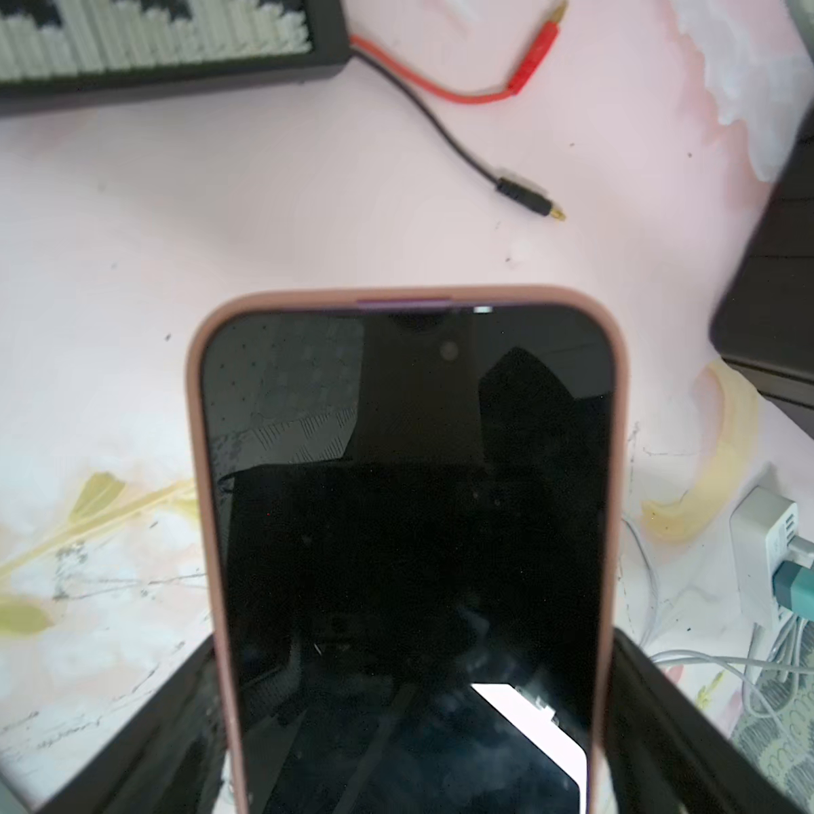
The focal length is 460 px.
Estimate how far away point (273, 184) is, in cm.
18.0
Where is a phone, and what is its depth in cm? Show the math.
Pixel: (430, 688)
Edge pixels: (206, 551), (615, 551)
Span in pixels = 615 − 206 = 409 px
True span ≈ 6.6 cm
Distance = focal length × true span ÷ span in pixels = 460 × 6.6 ÷ 409 = 7.4 cm
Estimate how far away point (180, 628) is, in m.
0.205
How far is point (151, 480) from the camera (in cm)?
18.5
